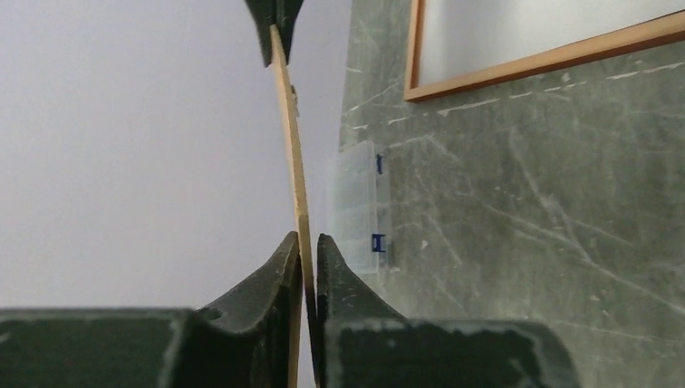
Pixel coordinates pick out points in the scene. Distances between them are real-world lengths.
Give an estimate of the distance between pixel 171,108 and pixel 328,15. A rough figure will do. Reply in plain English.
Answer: Between pixel 171,108 and pixel 328,15, the distance is 35 cm.
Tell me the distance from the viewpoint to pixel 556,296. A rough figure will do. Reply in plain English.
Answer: Measured from the camera, pixel 556,296 is 37 cm away.
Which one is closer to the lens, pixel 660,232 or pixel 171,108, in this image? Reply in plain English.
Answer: Between pixel 660,232 and pixel 171,108, the one more in the foreground is pixel 660,232.
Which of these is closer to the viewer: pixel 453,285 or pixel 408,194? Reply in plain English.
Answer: Looking at pixel 453,285 and pixel 408,194, what sits nearer the lens is pixel 453,285.
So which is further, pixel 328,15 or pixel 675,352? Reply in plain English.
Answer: Of pixel 328,15 and pixel 675,352, the one sitting further away is pixel 328,15.
